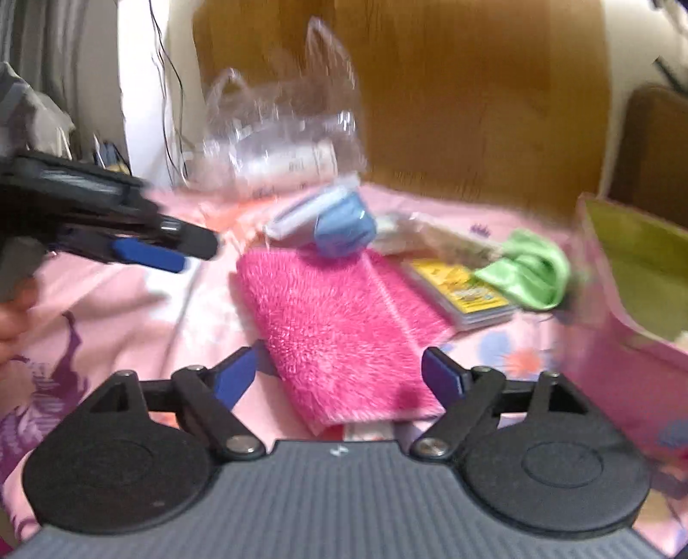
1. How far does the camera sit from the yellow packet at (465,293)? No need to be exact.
220 millimetres
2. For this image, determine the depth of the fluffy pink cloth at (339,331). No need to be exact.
186 millimetres
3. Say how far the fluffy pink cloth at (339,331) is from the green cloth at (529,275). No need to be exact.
160 millimetres
